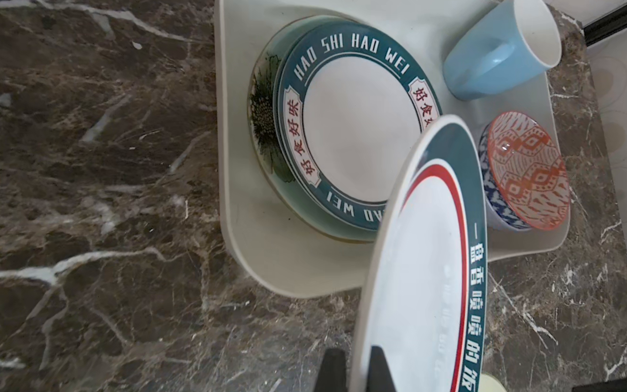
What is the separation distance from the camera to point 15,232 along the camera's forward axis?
215 mm

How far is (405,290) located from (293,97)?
0.557 ft

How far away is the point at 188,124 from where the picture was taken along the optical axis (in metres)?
0.260

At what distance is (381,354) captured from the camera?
90 mm

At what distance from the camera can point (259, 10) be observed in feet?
0.960

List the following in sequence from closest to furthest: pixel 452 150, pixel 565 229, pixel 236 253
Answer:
pixel 452 150 < pixel 236 253 < pixel 565 229

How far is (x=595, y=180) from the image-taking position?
0.506 meters

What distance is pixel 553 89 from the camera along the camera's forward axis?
19.23 inches

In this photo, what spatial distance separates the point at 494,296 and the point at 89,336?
0.384 m

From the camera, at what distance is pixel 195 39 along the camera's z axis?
27.1 centimetres

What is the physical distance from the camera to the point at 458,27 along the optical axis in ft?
1.164

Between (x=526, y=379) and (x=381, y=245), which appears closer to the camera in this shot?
(x=381, y=245)

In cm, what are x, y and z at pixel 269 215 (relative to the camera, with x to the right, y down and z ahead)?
(-3.4, 1.4, 27.1)

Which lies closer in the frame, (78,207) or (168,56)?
(78,207)

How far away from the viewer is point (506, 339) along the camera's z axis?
36.6 cm

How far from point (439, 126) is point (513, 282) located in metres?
0.349

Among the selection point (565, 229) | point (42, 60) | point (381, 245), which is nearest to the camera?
point (381, 245)

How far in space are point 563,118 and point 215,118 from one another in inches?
21.65

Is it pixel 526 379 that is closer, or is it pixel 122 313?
pixel 122 313

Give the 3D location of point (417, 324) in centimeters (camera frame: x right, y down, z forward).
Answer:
(5.6, 6.3, 16.7)

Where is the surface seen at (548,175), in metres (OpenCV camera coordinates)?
(0.258, -0.020, 0.323)

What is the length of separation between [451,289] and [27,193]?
26.7 centimetres

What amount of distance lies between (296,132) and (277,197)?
53 millimetres
